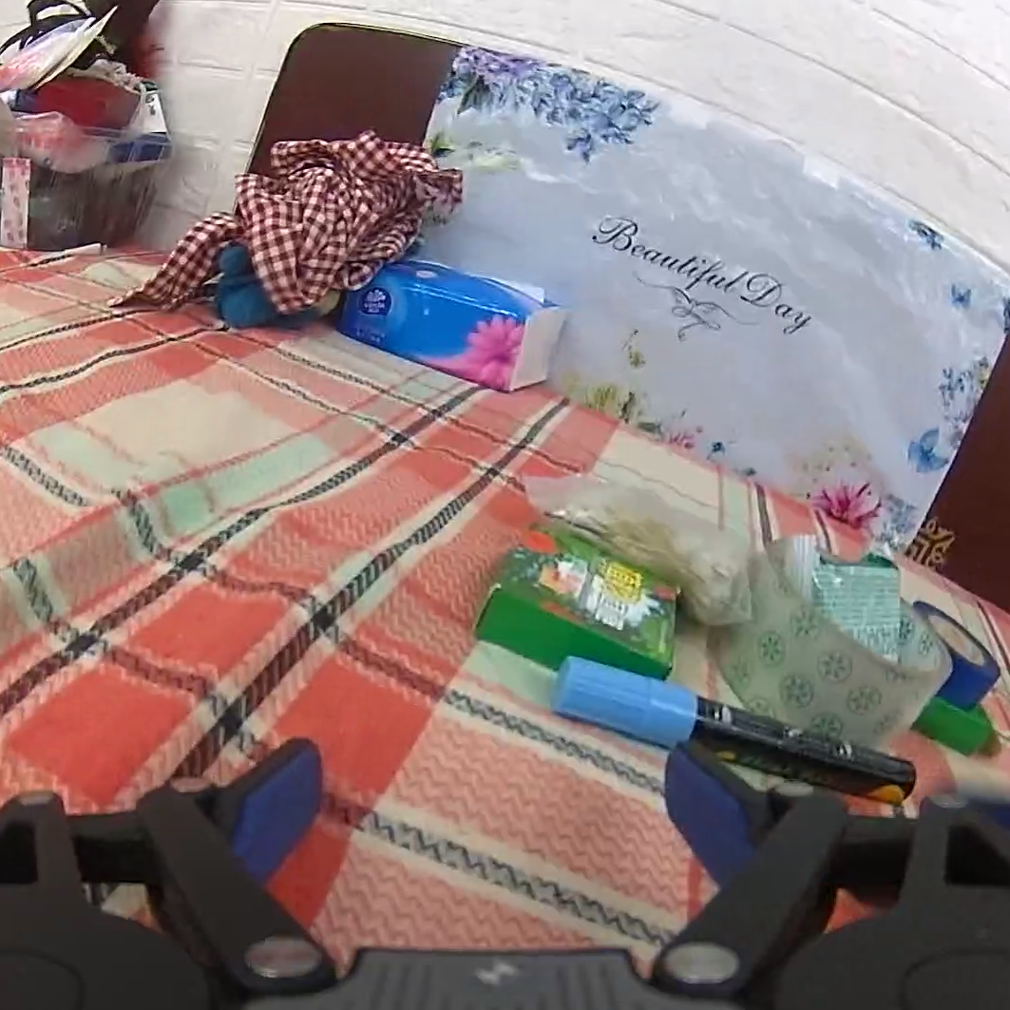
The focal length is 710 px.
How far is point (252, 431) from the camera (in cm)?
28.5
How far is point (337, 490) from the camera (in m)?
0.268
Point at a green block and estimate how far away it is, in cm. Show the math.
Position in the image: (563, 598)
Edge pixels: (495, 573), (673, 646)
Size in pixels = sqrt((673 - 495)**2 + (646 - 573)**2) = 192 px
Physical size ~ 6.2 cm
Distance = focal length * physical size / size in pixels = 710 * 6.2 / 192 = 22.9 cm
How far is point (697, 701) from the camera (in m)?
0.201
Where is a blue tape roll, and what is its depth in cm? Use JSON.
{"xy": [975, 671], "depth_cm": 25.7}
